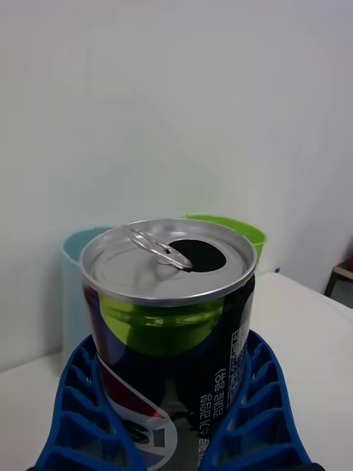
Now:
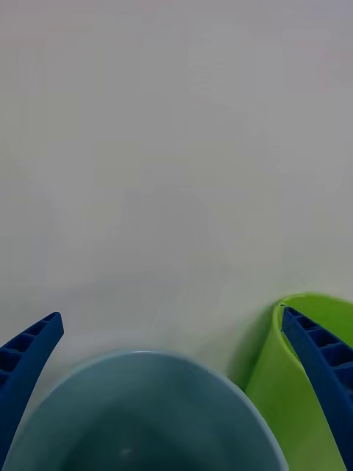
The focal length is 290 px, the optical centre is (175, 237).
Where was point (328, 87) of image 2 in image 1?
[185, 99]
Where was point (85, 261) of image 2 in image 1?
[85, 173]
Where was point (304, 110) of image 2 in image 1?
[176, 108]
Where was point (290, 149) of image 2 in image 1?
[173, 126]
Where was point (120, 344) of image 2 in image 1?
[100, 227]
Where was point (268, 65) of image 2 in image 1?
[157, 89]
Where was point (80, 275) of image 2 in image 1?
[83, 180]
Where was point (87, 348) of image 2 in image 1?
[84, 226]
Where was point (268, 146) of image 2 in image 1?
[162, 123]
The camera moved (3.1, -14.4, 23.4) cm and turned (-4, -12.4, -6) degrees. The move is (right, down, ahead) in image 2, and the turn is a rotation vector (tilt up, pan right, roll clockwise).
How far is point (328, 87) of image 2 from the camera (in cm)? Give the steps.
Same point in image 1: (185, 99)
Lens distortion: small
With the camera's turn undone = (185, 99) rotated by (4, 12.4, 6) degrees = (268, 73)
Shift in x = 268 - 328 = -60 px
Pixels from centre = 268 - 175 = 93 px
Depth = (focal length * move right - pixels from centre * move ahead) / shift = (290 * 3.1 - 93 * 23.4) / (-60) = (899 - 2176.2) / (-60) = -1277.2 / (-60) = 21.3 cm
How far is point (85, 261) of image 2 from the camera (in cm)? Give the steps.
Same point in image 1: (85, 173)
Lens distortion: small
With the camera's turn undone = (85, 173) rotated by (4, 12.4, 6) degrees = (157, 149)
Shift in y = 149 - 261 = -112 px
Pixels from centre = 149 - 237 = -88 px
Depth = (focal length * move down - pixels from centre * move ahead) / shift = (290 * (-14.4) - (-88) * 23.4) / (-112) = (-4176 - (-2059.2)) / (-112) = -2116.8 / (-112) = 18.9 cm
